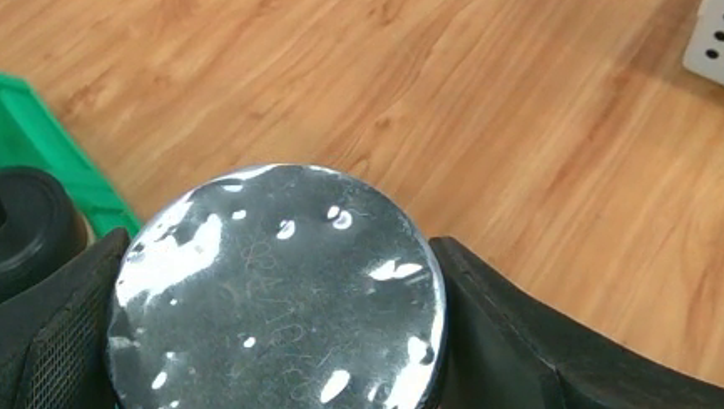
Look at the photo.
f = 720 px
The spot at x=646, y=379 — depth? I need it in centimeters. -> 8.2 cm
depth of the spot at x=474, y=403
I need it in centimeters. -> 11.3 cm
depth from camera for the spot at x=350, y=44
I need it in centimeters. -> 50.8 cm
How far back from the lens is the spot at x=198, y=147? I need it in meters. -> 0.456 m
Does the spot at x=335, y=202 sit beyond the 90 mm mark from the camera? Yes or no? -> yes
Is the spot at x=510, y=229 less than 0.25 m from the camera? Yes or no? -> no
